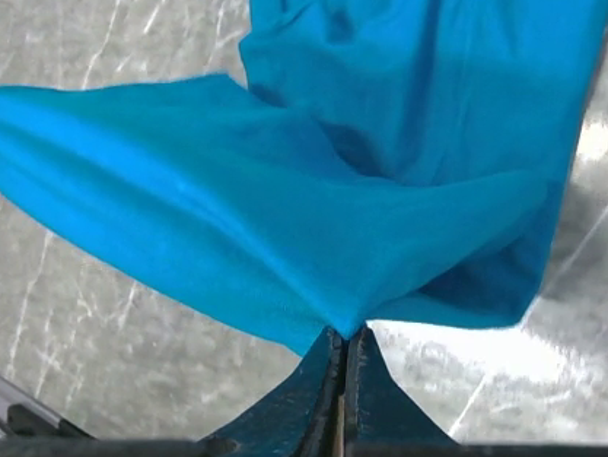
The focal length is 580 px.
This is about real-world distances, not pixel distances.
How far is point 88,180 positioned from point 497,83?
0.200m

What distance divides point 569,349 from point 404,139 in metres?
0.143

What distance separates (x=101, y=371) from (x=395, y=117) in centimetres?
37.3

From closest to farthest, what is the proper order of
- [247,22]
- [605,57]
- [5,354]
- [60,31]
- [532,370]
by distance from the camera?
[605,57] → [532,370] → [247,22] → [60,31] → [5,354]

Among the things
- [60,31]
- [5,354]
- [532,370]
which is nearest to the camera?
[532,370]

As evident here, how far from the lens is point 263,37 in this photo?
38.1cm

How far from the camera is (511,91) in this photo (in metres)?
0.286

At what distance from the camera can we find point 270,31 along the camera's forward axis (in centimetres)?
37.9

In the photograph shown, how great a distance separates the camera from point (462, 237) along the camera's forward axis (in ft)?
0.669

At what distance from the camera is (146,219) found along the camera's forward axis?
0.197 meters

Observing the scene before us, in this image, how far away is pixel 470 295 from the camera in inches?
10.92

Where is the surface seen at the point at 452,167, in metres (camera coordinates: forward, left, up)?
(0.304, -0.080, 0.033)

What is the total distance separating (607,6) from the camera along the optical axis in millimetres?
260

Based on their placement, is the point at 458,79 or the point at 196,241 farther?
the point at 458,79

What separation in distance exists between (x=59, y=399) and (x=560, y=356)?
496mm

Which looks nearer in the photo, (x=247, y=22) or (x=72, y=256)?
(x=247, y=22)

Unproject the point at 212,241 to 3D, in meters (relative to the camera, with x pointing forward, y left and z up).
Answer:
(0.181, 0.028, -0.004)

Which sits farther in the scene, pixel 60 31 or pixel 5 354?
pixel 5 354

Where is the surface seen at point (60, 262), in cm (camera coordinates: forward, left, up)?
(57.1, 23.0, -3.3)

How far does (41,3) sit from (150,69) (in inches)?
6.90

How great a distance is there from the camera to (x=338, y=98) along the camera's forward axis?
0.346 meters

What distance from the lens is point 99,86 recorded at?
0.521 m

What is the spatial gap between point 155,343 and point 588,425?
0.344 meters
